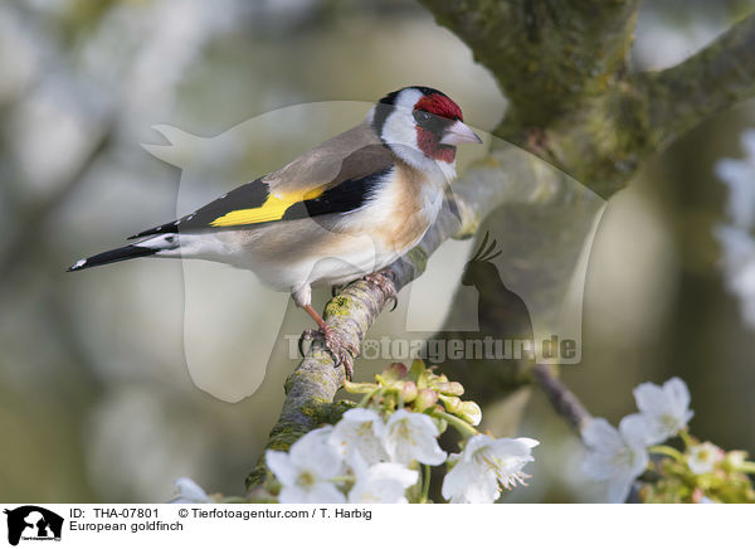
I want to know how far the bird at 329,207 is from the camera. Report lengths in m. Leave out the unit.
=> 0.313
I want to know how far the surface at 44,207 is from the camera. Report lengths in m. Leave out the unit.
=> 0.446
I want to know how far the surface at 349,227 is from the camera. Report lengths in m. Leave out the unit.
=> 0.313
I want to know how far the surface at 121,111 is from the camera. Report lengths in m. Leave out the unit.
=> 0.392
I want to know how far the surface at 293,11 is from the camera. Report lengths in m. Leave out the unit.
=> 0.423
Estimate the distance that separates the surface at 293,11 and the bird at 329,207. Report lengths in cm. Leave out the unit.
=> 13.8
